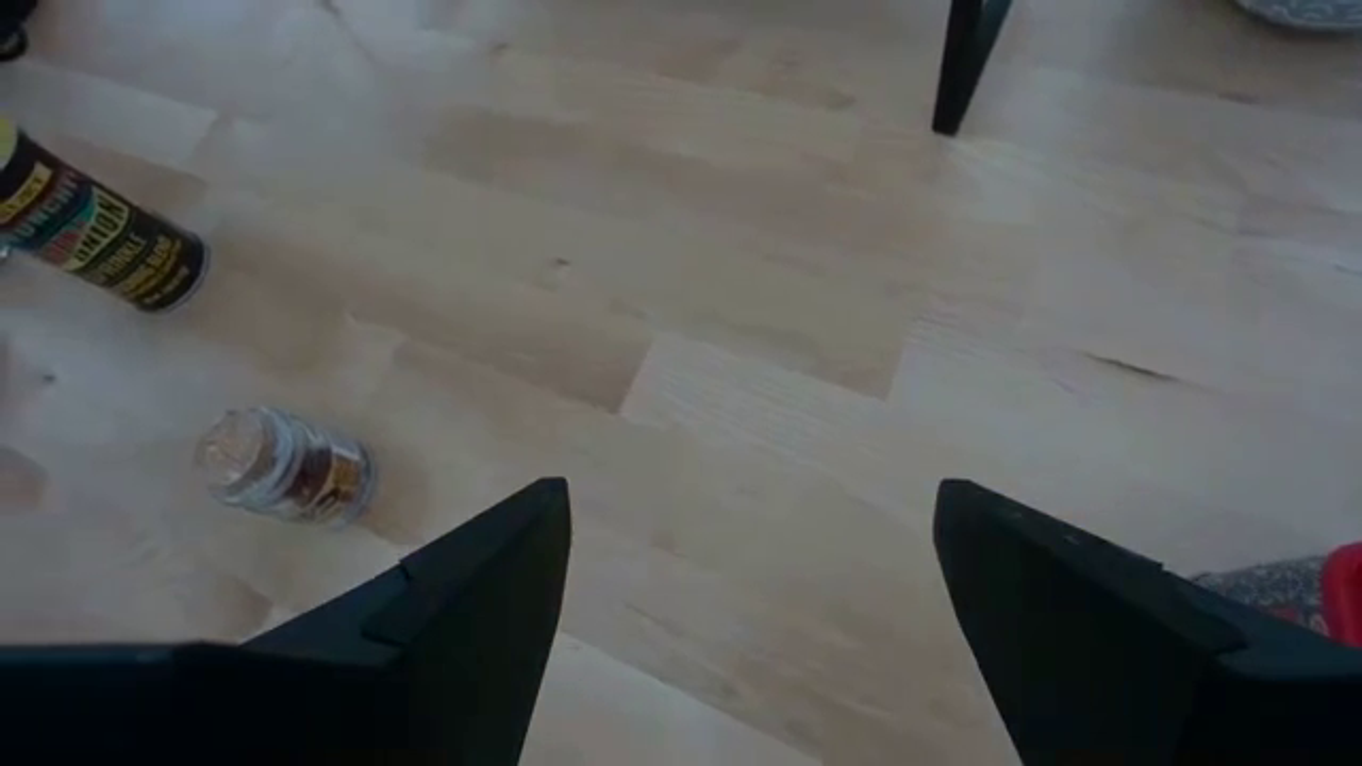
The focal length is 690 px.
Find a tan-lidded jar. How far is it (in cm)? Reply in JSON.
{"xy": [281, 467], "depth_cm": 26.1}
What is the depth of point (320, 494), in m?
0.279
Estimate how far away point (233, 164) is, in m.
0.396
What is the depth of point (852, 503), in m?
0.262
